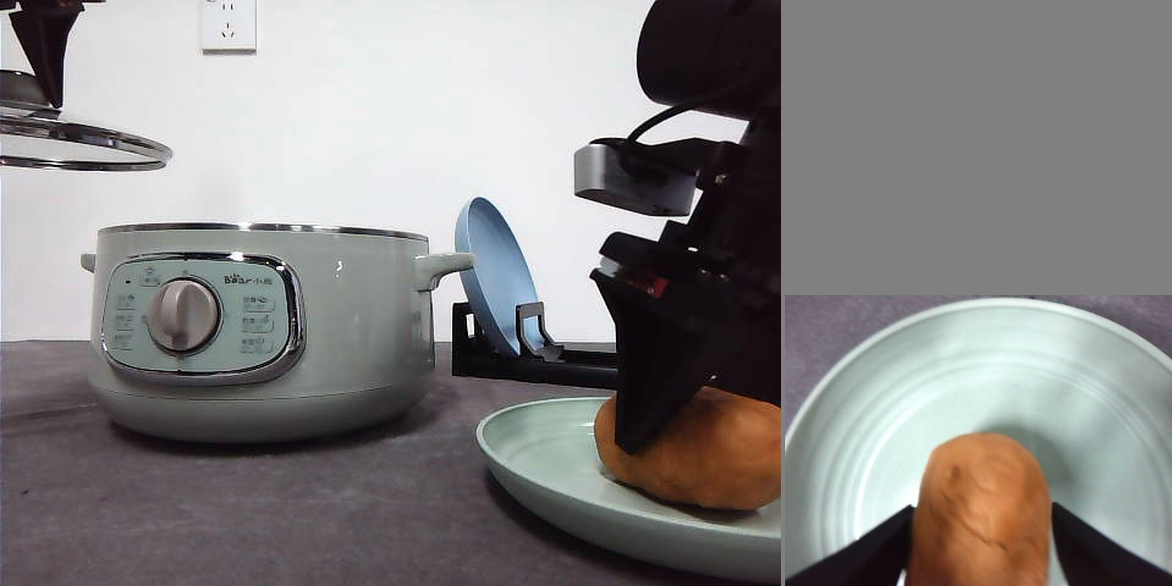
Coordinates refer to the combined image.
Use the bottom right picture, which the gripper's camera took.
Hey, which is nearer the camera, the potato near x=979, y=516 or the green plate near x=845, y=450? The potato.
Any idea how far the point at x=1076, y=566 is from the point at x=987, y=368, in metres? 0.089 metres.
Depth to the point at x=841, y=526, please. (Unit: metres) 0.148 metres.
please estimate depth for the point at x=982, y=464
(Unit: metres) 0.099 metres.
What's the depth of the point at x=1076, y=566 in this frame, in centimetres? 9.2 centimetres.
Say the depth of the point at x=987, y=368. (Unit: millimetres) 137 millimetres.
